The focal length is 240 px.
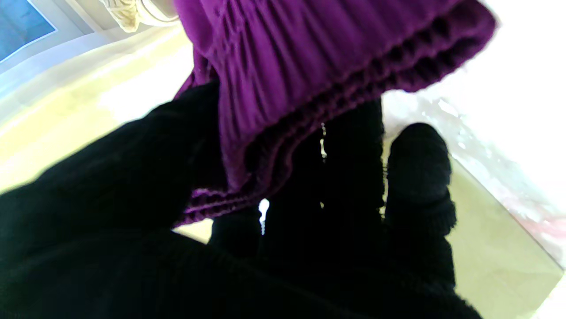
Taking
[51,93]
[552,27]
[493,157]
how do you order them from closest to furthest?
[552,27] < [493,157] < [51,93]

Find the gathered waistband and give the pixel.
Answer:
(336, 58)

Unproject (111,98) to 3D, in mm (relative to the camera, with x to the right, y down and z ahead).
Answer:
(-431, -143, 592)

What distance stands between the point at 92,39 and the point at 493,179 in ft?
2.70

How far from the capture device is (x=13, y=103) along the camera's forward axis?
0.52 m

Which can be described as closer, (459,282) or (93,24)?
(459,282)

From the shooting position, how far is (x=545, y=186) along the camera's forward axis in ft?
0.56

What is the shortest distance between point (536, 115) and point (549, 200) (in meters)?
0.08

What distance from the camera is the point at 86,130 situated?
57.0cm

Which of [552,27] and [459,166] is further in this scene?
[459,166]

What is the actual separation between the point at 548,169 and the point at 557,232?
0.07m

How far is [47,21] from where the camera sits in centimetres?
56.3

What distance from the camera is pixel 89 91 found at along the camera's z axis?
0.57 meters

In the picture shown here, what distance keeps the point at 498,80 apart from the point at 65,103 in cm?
76.7

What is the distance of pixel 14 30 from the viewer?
544 mm

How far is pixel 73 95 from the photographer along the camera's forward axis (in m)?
0.56

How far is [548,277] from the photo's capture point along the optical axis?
232 millimetres

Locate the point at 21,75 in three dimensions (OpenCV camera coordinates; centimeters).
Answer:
(-59.6, -18.1, 53.3)
